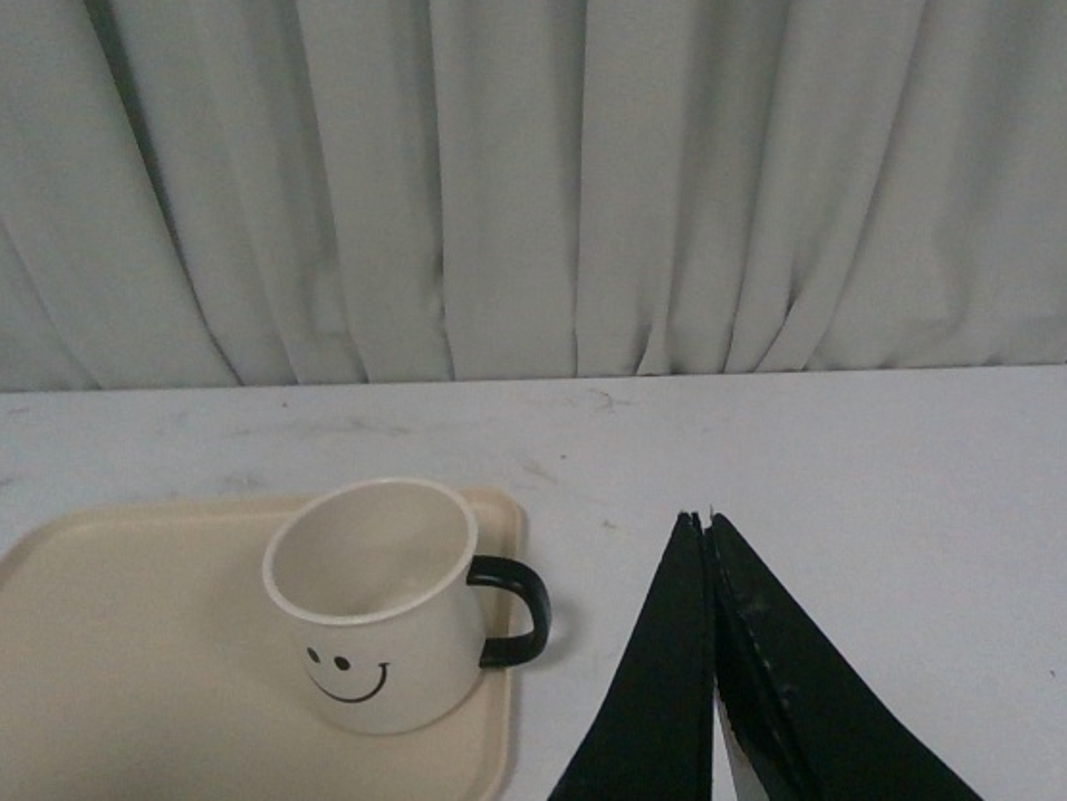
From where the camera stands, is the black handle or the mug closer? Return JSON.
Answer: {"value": "black handle"}
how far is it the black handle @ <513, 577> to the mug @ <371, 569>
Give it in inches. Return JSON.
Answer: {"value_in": 4.2}
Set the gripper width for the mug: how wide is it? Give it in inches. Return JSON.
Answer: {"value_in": 3.6}
